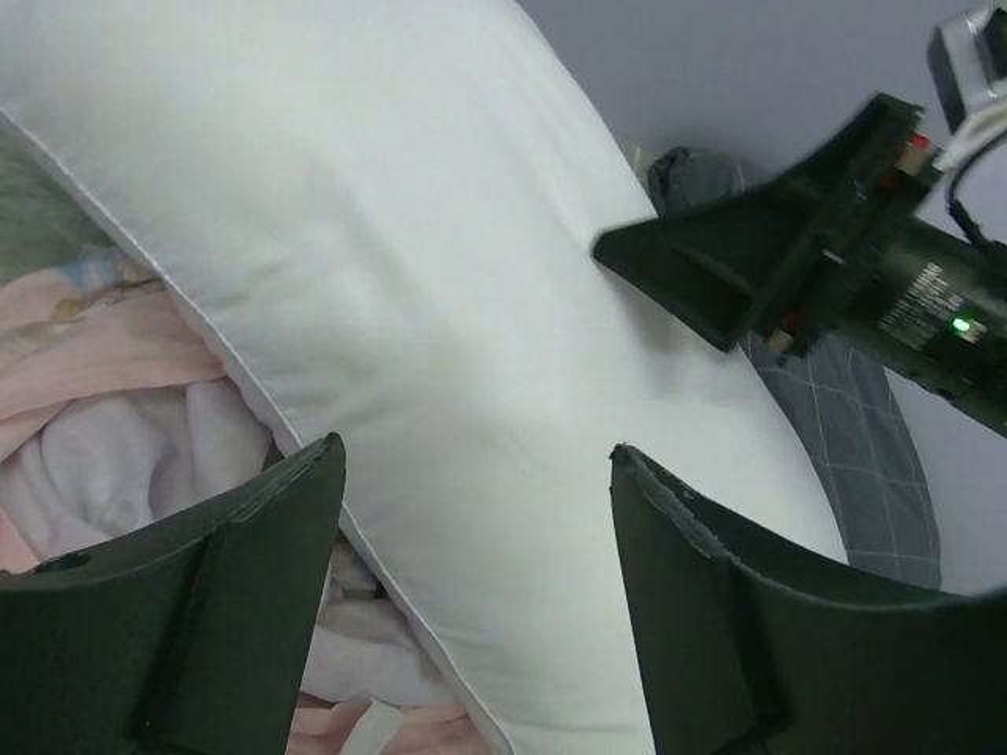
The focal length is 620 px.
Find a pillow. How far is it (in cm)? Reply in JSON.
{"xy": [394, 235], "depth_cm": 23.8}
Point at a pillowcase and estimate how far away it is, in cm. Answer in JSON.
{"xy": [96, 360], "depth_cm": 26.5}
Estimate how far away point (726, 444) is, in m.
0.306
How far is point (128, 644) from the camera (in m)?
0.065
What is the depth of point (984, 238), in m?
0.238
